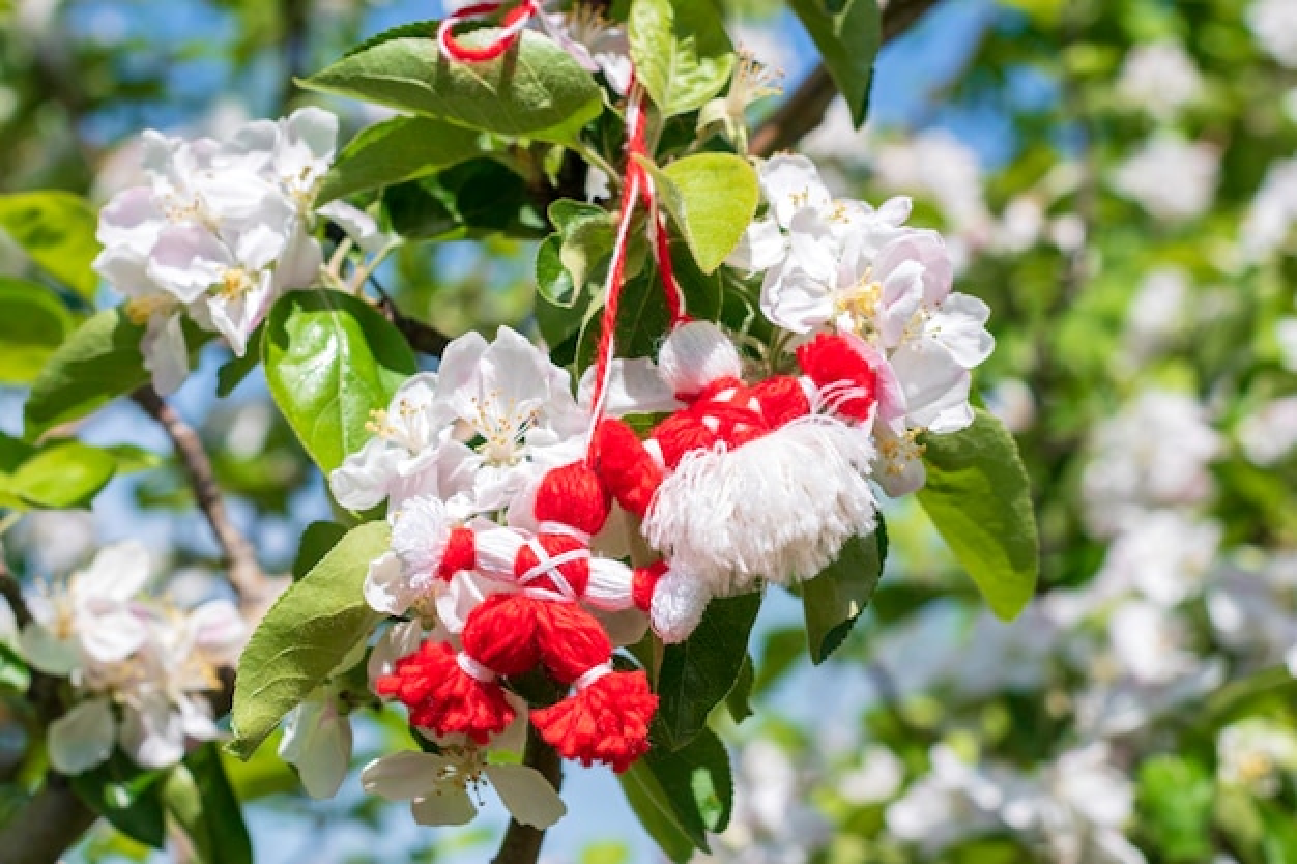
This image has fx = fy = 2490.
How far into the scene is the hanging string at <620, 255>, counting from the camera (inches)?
Approx. 19.3 inches.
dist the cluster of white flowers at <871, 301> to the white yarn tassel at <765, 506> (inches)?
Approx. 2.7 inches.
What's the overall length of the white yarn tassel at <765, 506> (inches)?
Approx. 1.6 inches.
